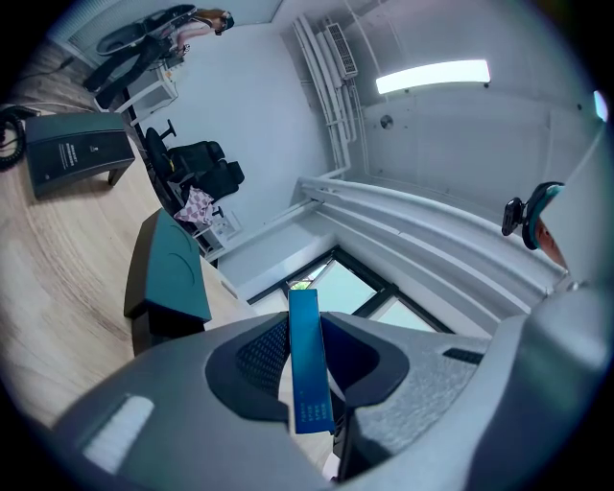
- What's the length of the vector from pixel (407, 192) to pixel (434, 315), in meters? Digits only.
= 1.702
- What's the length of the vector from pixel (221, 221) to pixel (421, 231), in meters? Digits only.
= 2.293
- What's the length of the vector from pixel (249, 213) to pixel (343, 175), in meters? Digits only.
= 1.812
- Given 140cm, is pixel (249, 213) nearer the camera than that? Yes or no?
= No.
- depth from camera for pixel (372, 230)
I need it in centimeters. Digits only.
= 158.2
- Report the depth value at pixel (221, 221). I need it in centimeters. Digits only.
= 184.9
